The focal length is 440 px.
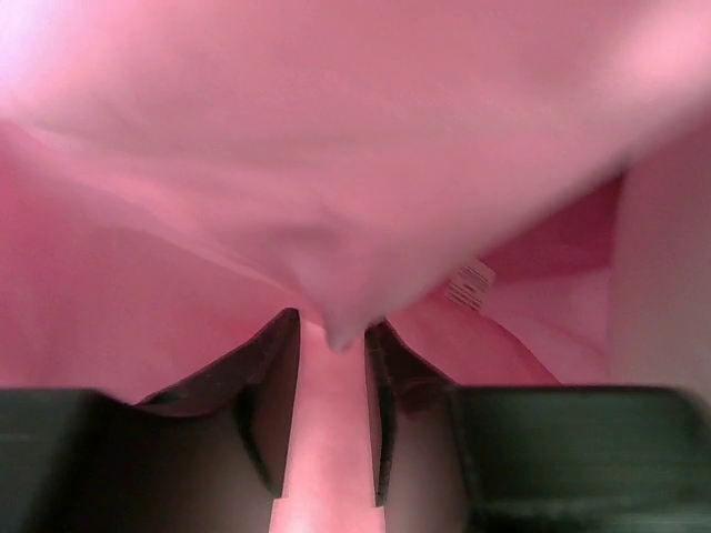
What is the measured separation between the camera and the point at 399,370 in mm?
93

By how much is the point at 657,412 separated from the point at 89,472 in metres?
0.05

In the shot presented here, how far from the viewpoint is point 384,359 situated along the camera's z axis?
10.3 cm

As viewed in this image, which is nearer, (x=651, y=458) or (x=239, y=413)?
(x=651, y=458)

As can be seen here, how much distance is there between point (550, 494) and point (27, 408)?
0.04 meters

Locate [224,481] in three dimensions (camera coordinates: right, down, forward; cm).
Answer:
(-2.2, 3.7, 7.5)

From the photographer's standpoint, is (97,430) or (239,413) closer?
(97,430)

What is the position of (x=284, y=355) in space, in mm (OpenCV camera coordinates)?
(-19, 24, 123)

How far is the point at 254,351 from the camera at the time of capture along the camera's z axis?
0.345ft

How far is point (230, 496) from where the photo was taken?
0.258 feet

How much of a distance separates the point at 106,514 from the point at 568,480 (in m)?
0.04

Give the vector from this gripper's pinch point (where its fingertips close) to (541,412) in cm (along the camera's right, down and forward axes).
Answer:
(2.0, -0.5, -11.5)

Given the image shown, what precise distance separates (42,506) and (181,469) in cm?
2.3

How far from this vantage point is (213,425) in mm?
69

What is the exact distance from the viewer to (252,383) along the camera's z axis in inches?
3.56

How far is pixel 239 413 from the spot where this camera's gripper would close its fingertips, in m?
0.07

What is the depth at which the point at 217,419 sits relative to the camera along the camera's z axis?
0.07m

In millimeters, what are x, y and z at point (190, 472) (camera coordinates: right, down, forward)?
(-23, 28, 60)

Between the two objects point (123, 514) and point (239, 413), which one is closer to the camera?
point (123, 514)

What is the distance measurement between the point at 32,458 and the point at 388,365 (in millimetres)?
72

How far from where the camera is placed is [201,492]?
66 millimetres

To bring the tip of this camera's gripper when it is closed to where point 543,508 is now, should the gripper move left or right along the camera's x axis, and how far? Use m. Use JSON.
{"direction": "right", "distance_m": 0.019}

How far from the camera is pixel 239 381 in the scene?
0.285 feet
